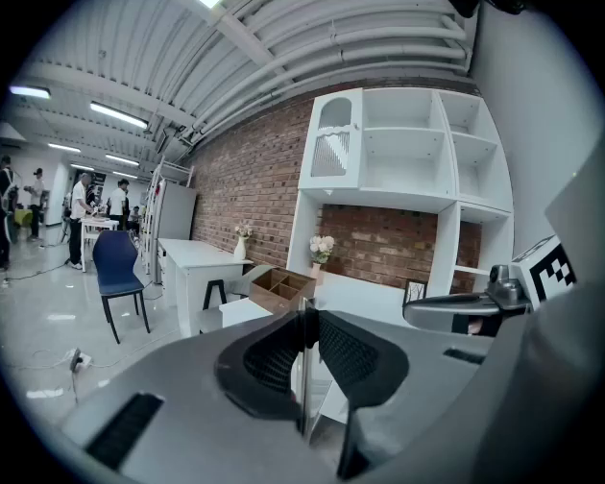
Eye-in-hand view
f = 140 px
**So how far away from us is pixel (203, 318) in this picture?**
Its depth is about 77.2 centimeters.

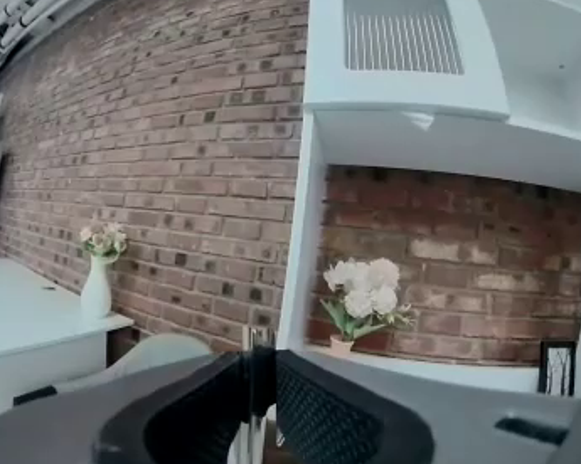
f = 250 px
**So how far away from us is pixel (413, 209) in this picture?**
Its depth is about 61.4 centimeters.

